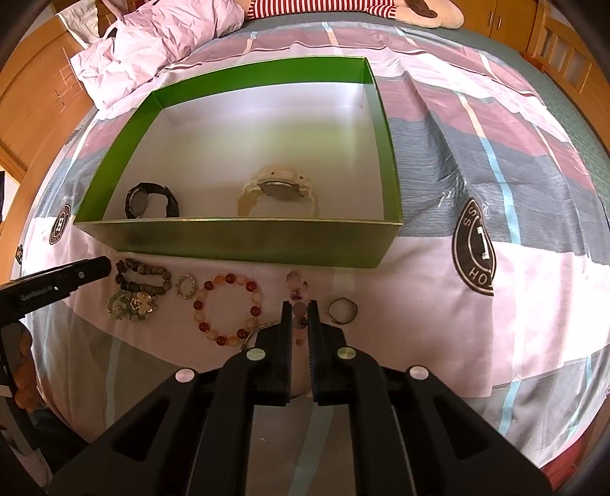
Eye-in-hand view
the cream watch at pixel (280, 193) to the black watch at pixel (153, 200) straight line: 0.16 meters.
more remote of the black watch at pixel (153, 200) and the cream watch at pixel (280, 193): The black watch.
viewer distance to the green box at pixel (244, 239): 0.14 meters.
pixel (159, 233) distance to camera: 0.15 meters.
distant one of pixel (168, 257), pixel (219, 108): Pixel (219, 108).
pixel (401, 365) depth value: 0.14 meters.
